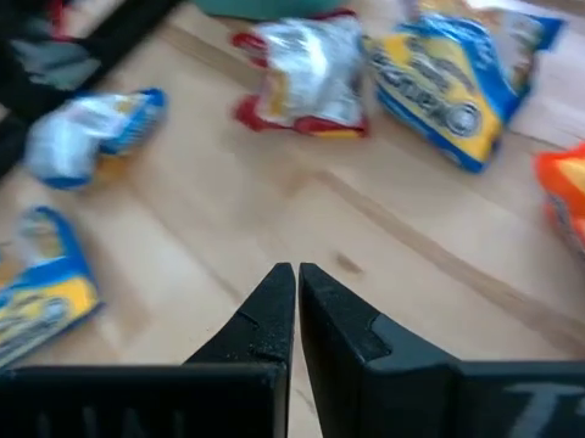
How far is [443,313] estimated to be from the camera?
0.817 ft

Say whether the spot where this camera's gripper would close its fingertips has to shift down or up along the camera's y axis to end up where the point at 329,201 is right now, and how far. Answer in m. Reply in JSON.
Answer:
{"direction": "up", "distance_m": 0.031}

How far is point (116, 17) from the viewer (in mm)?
460

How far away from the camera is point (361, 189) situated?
0.299 m

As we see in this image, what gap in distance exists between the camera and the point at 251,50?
0.315 m

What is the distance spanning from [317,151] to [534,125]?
15.1 cm

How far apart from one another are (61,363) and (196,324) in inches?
4.89

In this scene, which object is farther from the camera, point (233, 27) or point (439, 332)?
point (233, 27)

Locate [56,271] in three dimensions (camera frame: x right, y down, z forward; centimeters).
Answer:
(-19.1, 4.3, 31.0)

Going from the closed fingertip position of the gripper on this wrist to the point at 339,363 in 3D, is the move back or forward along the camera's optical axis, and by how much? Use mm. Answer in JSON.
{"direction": "back", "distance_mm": 41}

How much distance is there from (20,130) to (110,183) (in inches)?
6.00

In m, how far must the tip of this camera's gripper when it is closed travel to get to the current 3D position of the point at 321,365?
0.032

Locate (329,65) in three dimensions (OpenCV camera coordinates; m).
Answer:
(0.027, -0.113, 0.294)

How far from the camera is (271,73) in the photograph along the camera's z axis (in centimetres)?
28.7

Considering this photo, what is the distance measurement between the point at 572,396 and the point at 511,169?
268 mm

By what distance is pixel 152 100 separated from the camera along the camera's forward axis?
375 mm

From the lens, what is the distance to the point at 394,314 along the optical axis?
257 millimetres

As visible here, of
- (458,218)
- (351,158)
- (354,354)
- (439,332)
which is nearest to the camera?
(354,354)

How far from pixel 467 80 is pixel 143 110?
0.276 metres

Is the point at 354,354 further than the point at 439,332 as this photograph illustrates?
No

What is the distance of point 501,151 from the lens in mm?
280

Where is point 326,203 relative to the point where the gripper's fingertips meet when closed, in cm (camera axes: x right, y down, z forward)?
(2.2, -2.9, 19.2)

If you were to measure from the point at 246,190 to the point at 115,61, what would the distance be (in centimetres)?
25.9

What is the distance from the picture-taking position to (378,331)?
0.069 meters

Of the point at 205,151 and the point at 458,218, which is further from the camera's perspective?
the point at 205,151

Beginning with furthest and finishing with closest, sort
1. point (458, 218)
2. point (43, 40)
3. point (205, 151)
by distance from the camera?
point (43, 40), point (205, 151), point (458, 218)

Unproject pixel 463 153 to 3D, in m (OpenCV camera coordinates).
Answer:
(0.110, -0.042, 0.264)
